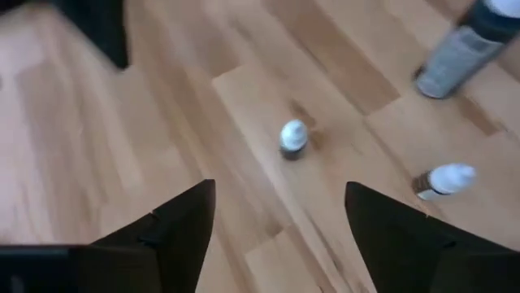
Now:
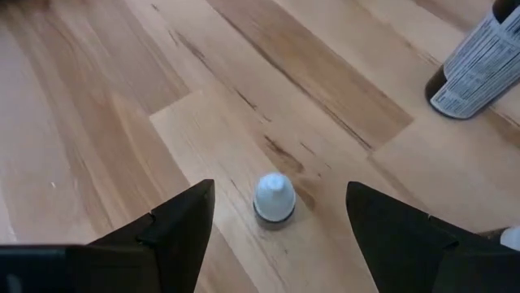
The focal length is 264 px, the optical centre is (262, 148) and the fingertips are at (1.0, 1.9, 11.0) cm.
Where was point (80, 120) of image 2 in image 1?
[164, 81]
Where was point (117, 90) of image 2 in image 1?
[188, 60]
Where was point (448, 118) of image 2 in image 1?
[425, 96]
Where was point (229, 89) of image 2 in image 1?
[269, 63]
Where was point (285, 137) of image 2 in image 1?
[305, 100]
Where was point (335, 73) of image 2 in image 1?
[348, 56]
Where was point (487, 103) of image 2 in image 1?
[454, 88]
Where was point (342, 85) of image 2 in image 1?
[352, 65]
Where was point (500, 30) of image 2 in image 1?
[456, 40]
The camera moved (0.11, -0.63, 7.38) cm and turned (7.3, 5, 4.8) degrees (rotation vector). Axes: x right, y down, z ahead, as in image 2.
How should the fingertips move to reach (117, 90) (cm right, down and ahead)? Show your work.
Match in image 1: (188, 60)
Lens distortion: small
Corrected for the turn = (188, 60) rotated by (-7.3, -5, -4.8) degrees = (160, 101)
Disparity in x = 160 - 117 = 43 px
Pixels from centre = 160 - 262 = -102 px
Depth = (focal length * move right - pixels from centre * move ahead) / disparity = (264 * 0.11 - (-102) * 7.38) / 43 = (29.04 - (-752.76)) / 43 = 781.8 / 43 = 18.2 cm
Right of the camera = (x - centre x) * depth / focal length = (117 - 262) * 18.2 / 264 = -10.0 cm
Down from the camera = (y - centre y) * depth / focal length = (90 - 148) * 18.2 / 264 = -4.0 cm
From the fingertips = (right, down, depth) - fingertips = (-10.0, -4.0, 18.2) - (1.0, 1.9, 11.0) = (-11.0, -5.9, 7.2) cm
Between the fingers? no
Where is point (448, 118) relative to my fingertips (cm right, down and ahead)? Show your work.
Match in image 1: (425, 96)
Lens distortion: small
Corrected for the turn = (425, 96) rotated by (-7.3, -5, -4.8) degrees = (389, 120)
Disparity in x = 389 - 448 = -59 px
Pixels from centre = 389 - 262 = 127 px
Depth = (focal length * move right - pixels from centre * move ahead) / disparity = (264 * 0.11 - 127 * 7.38) / (-59) = (29.04 - 937.26) / (-59) = -908.22 / (-59) = 15.4 cm
Right of the camera ≈ 11.0 cm
Down from the camera ≈ -1.8 cm
From the fingertips = (right, down, depth) - fingertips = (11.0, -1.8, 15.4) - (1.0, 1.9, 11.0) = (10.0, -3.7, 4.4) cm
Between the fingers? no
